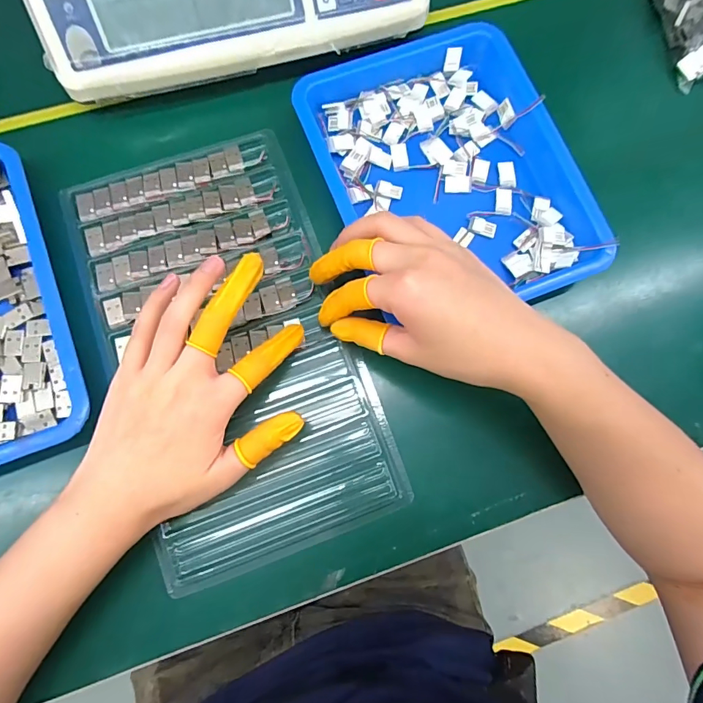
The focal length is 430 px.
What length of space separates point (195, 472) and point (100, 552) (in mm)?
65

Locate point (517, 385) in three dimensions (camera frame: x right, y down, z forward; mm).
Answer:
(90, 19, 231)

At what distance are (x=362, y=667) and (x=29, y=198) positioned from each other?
17.42 inches

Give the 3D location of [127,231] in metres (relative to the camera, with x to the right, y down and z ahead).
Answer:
(-0.160, -0.086, 0.310)

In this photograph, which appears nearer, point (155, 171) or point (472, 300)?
point (472, 300)

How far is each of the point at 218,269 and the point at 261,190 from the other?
99mm

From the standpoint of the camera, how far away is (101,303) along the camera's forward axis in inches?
11.77

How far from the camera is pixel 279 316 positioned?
304 millimetres

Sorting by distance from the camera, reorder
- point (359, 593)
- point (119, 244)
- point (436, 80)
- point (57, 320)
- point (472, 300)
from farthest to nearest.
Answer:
point (359, 593)
point (436, 80)
point (119, 244)
point (57, 320)
point (472, 300)

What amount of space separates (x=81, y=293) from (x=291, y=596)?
24.5 cm

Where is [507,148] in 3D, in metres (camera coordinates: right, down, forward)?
(0.121, -0.157, 0.336)

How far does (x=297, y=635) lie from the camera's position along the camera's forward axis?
15.22 inches

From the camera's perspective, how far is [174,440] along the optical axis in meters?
0.241

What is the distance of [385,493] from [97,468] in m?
0.173

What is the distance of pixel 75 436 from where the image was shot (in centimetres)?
26.7

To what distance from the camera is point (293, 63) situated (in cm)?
33.3

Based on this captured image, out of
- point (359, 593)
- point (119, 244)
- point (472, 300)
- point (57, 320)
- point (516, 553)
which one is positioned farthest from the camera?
point (516, 553)

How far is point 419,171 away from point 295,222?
10.3 cm

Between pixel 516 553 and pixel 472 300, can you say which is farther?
pixel 516 553

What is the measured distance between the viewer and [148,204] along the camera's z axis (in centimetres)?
31.6

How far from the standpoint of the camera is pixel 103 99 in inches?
12.47

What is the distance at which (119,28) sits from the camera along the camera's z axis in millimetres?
300

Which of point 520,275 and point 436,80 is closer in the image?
point 520,275
